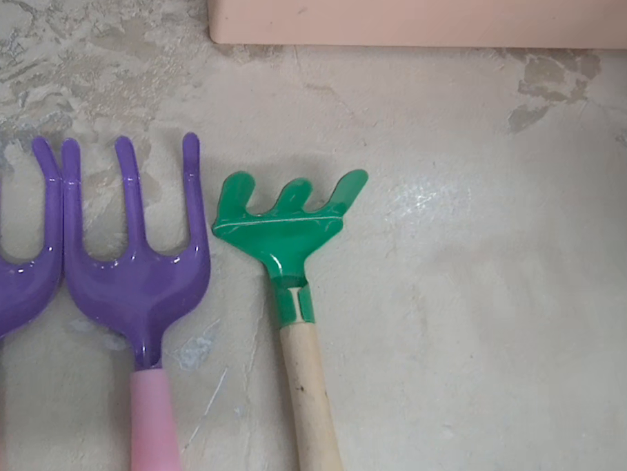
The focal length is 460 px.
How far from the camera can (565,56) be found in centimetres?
35.1

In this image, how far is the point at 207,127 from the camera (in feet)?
0.855

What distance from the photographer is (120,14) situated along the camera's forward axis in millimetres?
269

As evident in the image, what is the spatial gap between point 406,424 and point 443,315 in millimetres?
59

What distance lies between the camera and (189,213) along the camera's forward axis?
0.783 feet

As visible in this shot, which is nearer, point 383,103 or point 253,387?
point 253,387

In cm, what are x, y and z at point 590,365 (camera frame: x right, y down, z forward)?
(14.6, 6.7, 27.9)

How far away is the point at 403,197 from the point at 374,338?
8.0cm

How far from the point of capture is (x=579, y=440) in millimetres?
263

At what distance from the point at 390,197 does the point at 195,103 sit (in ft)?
0.401

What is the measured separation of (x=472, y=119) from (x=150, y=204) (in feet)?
0.666

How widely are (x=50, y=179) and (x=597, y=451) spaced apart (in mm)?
314

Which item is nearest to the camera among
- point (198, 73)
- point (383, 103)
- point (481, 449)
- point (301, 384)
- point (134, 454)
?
point (134, 454)

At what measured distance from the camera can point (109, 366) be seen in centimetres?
20.5

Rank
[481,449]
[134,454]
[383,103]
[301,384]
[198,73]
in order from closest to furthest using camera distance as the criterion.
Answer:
1. [134,454]
2. [301,384]
3. [481,449]
4. [198,73]
5. [383,103]

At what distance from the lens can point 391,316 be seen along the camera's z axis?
0.836 feet

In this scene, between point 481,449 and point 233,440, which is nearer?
point 233,440

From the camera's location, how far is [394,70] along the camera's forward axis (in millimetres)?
309

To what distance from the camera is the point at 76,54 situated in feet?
0.829

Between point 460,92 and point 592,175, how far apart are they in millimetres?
92

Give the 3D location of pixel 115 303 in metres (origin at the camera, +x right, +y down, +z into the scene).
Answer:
(-0.094, 0.030, 0.204)

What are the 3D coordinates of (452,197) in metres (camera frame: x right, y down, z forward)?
(0.077, -0.019, 0.290)

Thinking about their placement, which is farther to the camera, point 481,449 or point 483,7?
point 483,7
